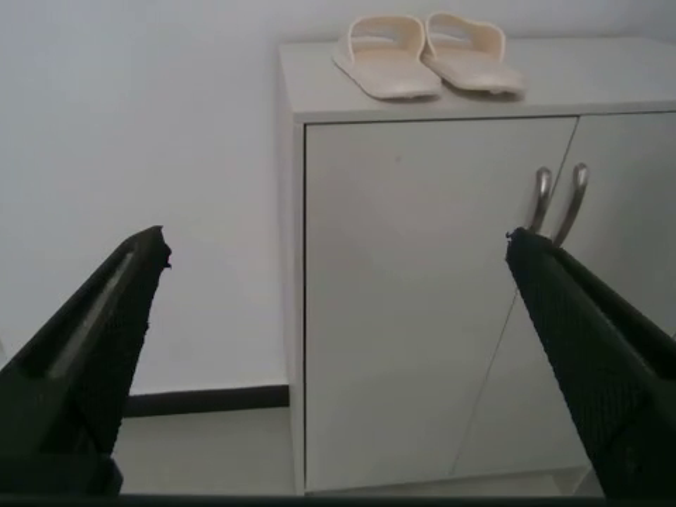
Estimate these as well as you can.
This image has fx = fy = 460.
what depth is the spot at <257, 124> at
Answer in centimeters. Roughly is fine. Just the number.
57
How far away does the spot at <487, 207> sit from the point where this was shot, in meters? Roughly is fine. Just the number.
0.40
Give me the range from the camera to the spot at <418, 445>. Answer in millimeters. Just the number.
632
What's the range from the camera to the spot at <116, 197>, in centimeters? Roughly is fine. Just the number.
58
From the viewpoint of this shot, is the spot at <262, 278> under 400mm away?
no
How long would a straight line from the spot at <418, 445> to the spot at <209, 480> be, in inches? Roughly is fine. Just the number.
14
